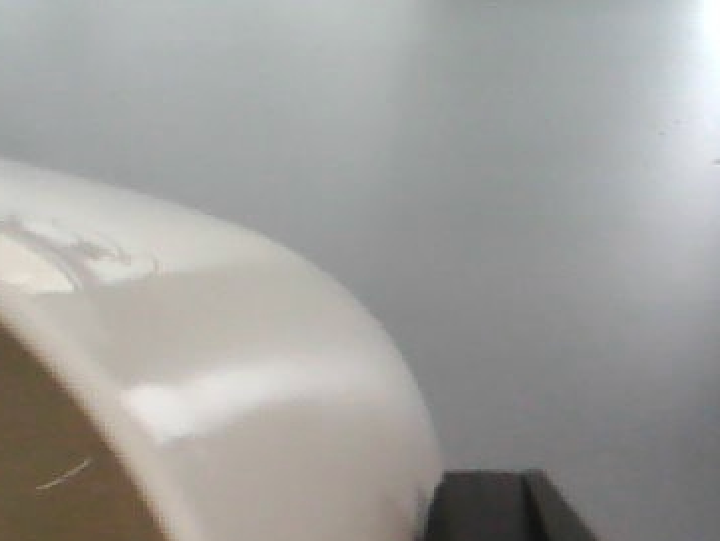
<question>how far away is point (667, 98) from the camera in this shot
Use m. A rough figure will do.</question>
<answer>about 2.0 metres</answer>
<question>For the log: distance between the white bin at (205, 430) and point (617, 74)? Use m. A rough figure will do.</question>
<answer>about 2.1 metres</answer>
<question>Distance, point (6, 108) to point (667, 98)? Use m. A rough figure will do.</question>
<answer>about 1.4 metres</answer>
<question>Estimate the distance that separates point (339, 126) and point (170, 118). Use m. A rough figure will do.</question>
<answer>about 0.4 metres</answer>
